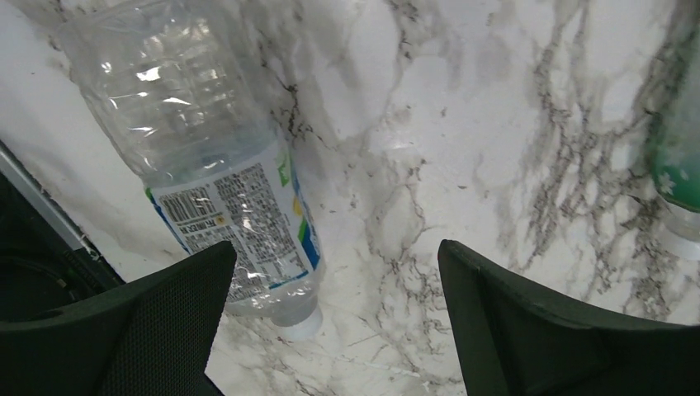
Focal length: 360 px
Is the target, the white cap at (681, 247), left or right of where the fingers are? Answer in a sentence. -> Measured against the claw, the white cap at (681, 247) lies right.
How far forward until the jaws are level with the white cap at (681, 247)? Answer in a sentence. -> The approach-axis offset between the TCP and the white cap at (681, 247) is 4.9 cm.
